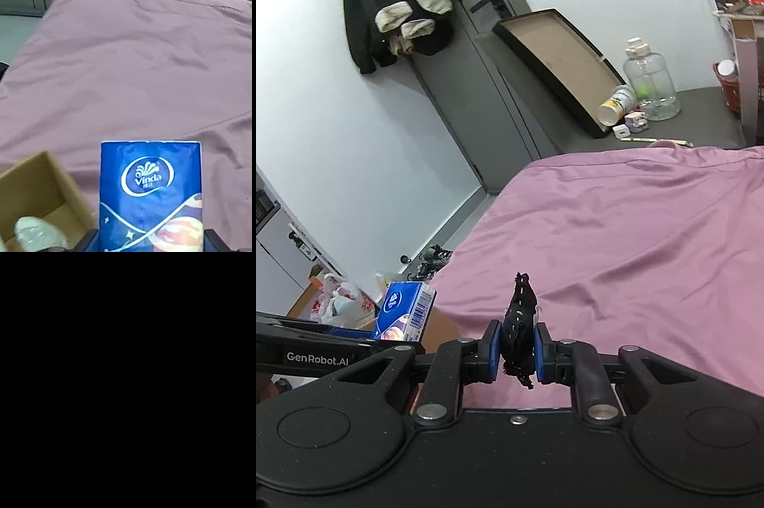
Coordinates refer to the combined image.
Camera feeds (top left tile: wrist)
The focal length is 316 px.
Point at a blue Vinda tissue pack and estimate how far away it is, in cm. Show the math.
Position in the image: (151, 209)
Opposite edges: (99, 212), (202, 212)
Apparent size = 202 - 99 = 103 px
Actual size: about 4.9 cm
Distance = focal length * actual size / apparent size = 316 * 4.9 / 103 = 15.0 cm
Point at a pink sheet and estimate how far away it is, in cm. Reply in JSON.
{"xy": [199, 70], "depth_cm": 41.1}
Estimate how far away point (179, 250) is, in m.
0.14
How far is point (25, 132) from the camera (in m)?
0.35
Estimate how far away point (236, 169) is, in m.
0.34
